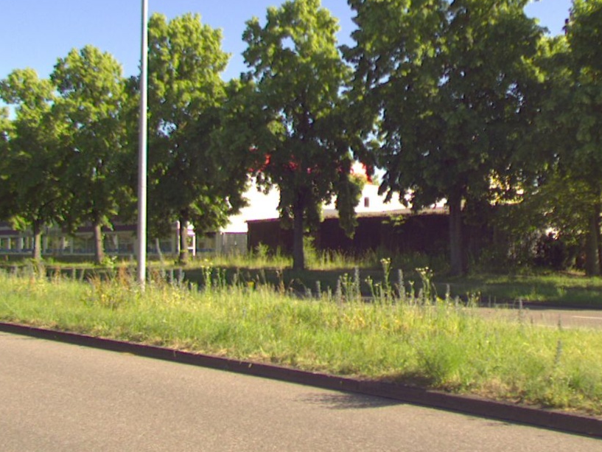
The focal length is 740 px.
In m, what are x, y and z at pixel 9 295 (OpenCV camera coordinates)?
(-6.60, 1.54, 17.27)

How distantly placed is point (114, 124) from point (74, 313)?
42128 mm

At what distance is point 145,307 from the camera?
42.6 ft

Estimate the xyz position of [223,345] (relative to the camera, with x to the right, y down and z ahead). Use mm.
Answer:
(-945, 1437, 9223)

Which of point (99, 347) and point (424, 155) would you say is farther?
point (424, 155)

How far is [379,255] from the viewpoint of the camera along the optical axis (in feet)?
129

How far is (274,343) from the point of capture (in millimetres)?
9672

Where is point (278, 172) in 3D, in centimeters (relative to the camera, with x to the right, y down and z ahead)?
(-104, -252, 3576)

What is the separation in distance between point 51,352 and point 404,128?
21.2 meters

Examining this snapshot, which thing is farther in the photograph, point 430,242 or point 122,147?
point 122,147

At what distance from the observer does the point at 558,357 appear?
7717 millimetres

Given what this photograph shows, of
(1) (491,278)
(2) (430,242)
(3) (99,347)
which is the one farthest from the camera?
(2) (430,242)

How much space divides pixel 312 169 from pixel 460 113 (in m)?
8.93

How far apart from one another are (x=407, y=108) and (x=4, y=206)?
39121 mm

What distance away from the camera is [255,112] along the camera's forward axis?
34743 millimetres

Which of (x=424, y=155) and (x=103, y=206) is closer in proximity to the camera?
(x=424, y=155)

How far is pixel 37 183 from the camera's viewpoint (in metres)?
51.5

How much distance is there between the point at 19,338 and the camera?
1214 centimetres

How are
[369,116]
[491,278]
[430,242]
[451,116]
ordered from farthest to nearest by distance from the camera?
[430,242] > [491,278] > [369,116] > [451,116]

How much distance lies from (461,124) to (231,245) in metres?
32.3

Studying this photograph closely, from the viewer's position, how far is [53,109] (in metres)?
50.1

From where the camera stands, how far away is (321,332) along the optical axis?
10034 mm

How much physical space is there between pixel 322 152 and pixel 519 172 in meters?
12.7
